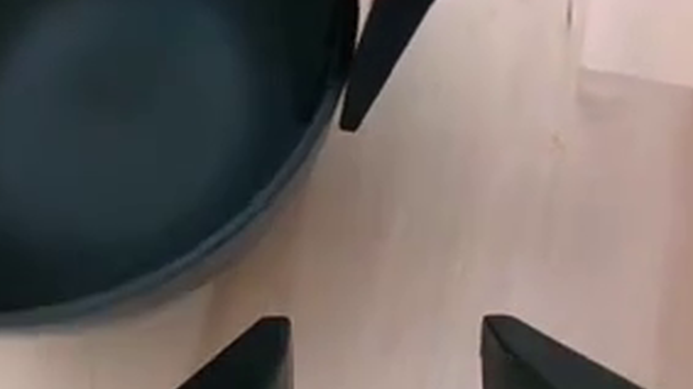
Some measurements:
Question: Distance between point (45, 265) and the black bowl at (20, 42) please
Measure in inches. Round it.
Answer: 3 in.

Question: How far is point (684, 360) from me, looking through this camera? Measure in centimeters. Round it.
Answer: 22 cm.

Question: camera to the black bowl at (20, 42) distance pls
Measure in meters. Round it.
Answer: 0.22 m.

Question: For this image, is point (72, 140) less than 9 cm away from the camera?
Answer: Nope.

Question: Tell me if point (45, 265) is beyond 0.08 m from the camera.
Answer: Yep.

